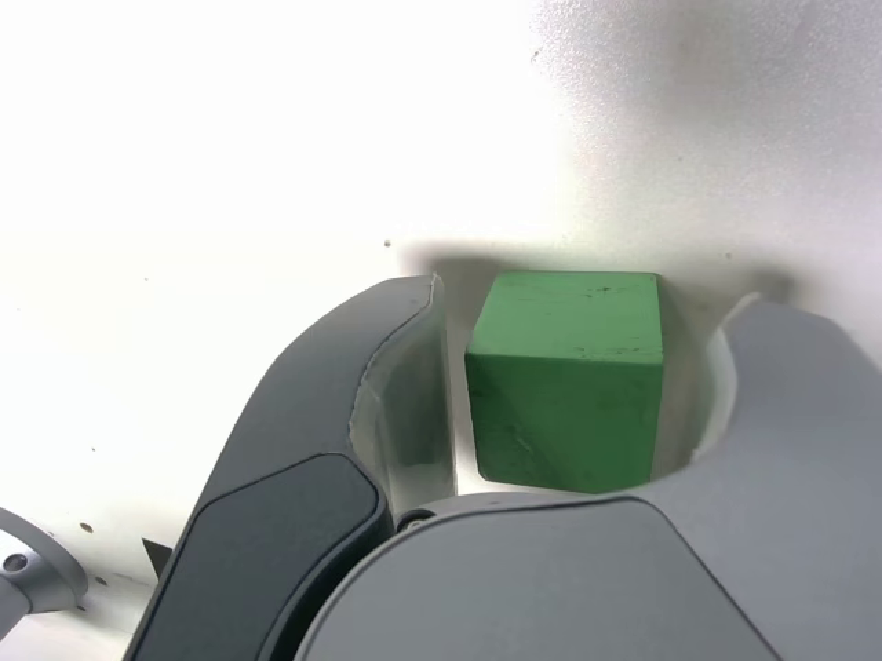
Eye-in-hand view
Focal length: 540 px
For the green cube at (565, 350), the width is 0.039 metres.
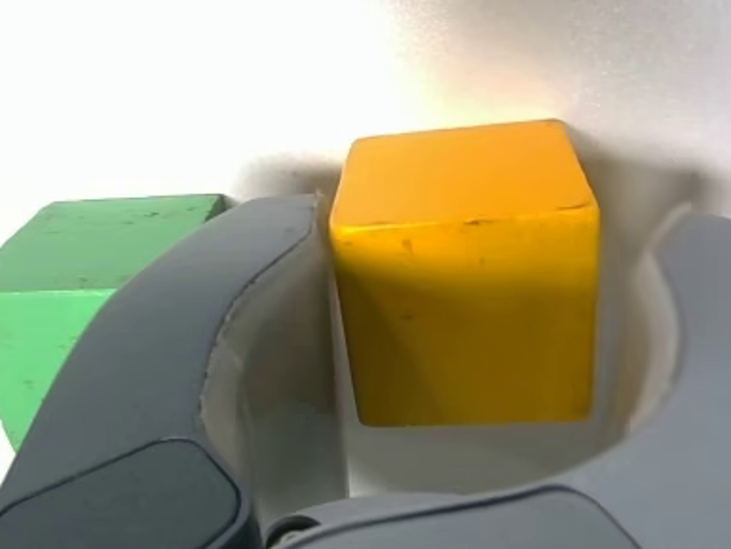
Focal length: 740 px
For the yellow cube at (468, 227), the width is 0.038 metres.
